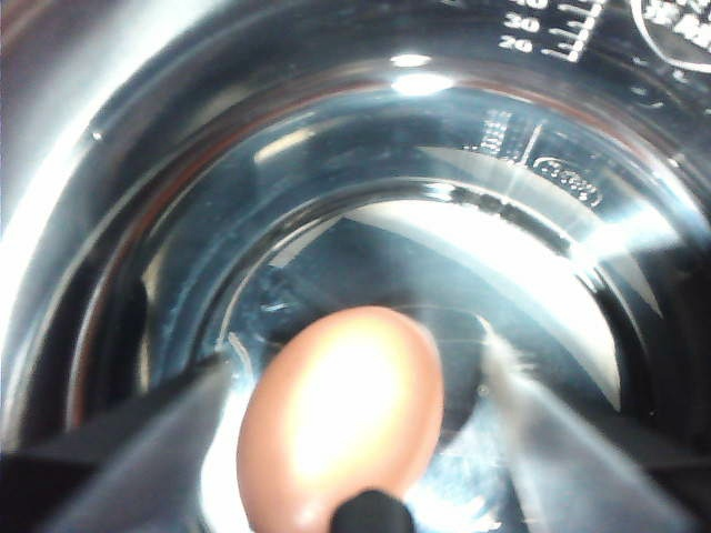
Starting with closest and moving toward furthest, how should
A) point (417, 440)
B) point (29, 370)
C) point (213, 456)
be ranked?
point (417, 440) < point (29, 370) < point (213, 456)

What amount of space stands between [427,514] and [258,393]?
75mm

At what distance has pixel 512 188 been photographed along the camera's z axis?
158mm

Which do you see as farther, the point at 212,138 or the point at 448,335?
the point at 448,335

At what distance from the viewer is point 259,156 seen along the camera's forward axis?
5.63 inches

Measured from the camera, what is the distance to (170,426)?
9.8 cm

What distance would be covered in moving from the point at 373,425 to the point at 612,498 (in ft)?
0.140

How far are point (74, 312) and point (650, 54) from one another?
14.5 centimetres

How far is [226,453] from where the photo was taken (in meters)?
0.146

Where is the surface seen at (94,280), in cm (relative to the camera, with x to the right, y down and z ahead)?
(-7.0, 0.4, 13.0)

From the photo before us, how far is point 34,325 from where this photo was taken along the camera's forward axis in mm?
120

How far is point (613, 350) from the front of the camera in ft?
0.509

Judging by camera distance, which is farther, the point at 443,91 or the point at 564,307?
the point at 564,307

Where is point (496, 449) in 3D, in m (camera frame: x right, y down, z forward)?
(0.040, 0.056, 0.153)

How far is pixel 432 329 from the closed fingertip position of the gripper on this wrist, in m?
0.033

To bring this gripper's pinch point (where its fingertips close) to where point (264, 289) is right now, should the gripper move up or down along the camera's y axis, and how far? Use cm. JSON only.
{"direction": "up", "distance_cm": 1.8}

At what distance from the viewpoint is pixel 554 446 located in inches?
4.03

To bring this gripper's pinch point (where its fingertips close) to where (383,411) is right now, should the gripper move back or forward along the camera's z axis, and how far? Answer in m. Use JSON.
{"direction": "back", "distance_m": 0.036}

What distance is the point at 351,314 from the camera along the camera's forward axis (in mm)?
112

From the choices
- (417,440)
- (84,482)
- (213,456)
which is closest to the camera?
(84,482)

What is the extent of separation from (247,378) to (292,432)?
0.057 metres

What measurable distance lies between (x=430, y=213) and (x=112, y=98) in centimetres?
9.5

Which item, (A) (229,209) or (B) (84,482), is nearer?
(B) (84,482)

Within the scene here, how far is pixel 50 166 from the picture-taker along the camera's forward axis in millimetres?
109

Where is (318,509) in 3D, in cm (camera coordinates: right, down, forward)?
(-0.9, 4.5, 9.3)

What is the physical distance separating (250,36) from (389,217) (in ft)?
0.230

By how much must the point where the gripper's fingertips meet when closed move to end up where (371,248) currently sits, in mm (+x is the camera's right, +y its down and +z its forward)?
(2, -31, 27)
